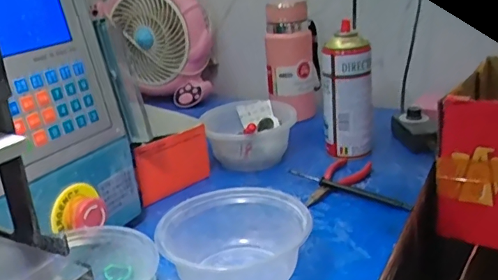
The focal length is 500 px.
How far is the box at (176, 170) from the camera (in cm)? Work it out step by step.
Edges: (136, 178), (208, 152)
Physical size ≈ 9.5 cm
Size in pixels = √((208 − 136)² + (178 − 152)²) = 77 px
Depth = focal length × physical size / size in pixels = 500 × 9.5 / 77 = 61.7 cm
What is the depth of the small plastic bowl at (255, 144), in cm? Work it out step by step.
Edges: (199, 118), (296, 118)
Physical size ≈ 13.8 cm
Size in pixels = 296 − 199 = 97 px
Depth = focal length × physical size / size in pixels = 500 × 13.8 / 97 = 71.1 cm
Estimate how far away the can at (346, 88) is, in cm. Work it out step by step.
Edges: (345, 19), (348, 158)
Physical size ≈ 18.6 cm
Size in pixels = √((348 − 345)² + (158 − 19)²) = 139 px
Depth = focal length × physical size / size in pixels = 500 × 18.6 / 139 = 66.9 cm
